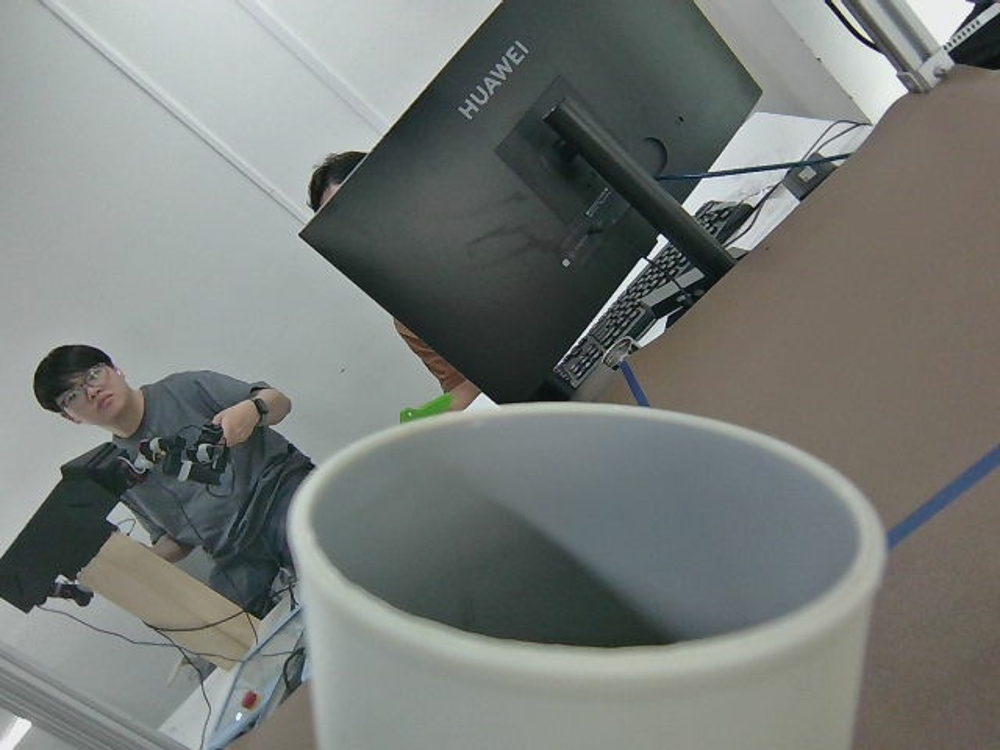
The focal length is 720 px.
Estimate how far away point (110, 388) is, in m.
1.987
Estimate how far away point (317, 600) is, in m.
0.092
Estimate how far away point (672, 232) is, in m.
0.792
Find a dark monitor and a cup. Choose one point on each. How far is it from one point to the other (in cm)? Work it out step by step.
Dark monitor: pixel (477, 225), depth ~ 80.4 cm
Cup: pixel (547, 577), depth ~ 14.8 cm
Difference in the image plane ~ 20.9 cm
Depth difference = 80.4 - 14.8 = 65.6 cm
Straight-line distance = sqrt(difference in the image plane**2 + depth difference**2) = sqrt(20.9**2 + 65.6**2) = 68.8 cm
